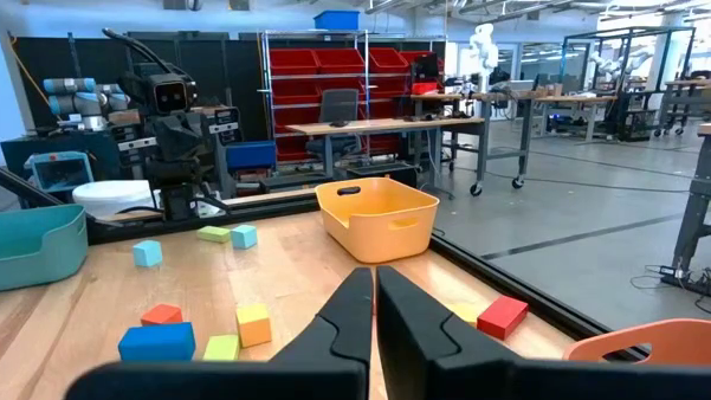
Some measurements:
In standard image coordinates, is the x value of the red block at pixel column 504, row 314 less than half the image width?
no
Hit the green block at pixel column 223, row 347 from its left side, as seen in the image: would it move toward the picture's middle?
yes
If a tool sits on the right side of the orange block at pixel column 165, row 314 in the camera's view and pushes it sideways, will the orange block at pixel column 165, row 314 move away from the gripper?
yes
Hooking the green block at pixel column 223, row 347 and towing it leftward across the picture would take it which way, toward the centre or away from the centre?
away from the centre
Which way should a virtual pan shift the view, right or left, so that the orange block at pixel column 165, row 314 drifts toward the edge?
right
